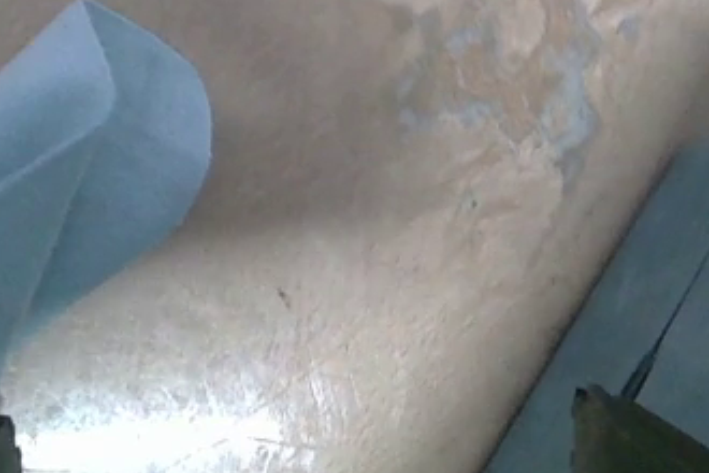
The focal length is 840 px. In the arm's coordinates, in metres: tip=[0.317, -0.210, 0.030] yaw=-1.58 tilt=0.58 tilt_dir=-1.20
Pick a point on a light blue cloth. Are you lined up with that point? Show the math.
Light blue cloth: at (71, 164)
Where the gripper would land: (218, 380)
Gap right in the picture ≈ -0.017 m
Gap up in the picture ≈ 0.033 m
Picture right, in the arm's axes = (cos(yaw), sin(yaw)) = (cos(-1.58), sin(-1.58)) = (-0.009, -1.000)
Picture up, in the arm's axes = (-sin(yaw), cos(yaw)) = (1.000, -0.009)
Move = gap right · picture right + gap up · picture up = -0.017 · (-0.009, -1.000) + 0.033 · (1.000, -0.009) = (0.033, 0.017) m
Goal = tip + move = (0.317, -0.210) + (0.033, 0.017) = (0.350, -0.193) m
Distance to move = √(0.033² + 0.017²) = 0.037 m
Lined up (within 0.02 m)? 0.037 ≥ 0.02, so no
